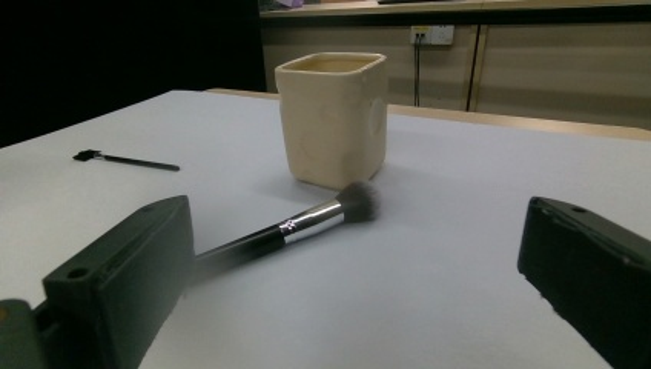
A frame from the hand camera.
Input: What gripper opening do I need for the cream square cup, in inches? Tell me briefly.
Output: 3.8 in
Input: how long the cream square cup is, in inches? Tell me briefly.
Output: Roughly 5.3 in at its longest.
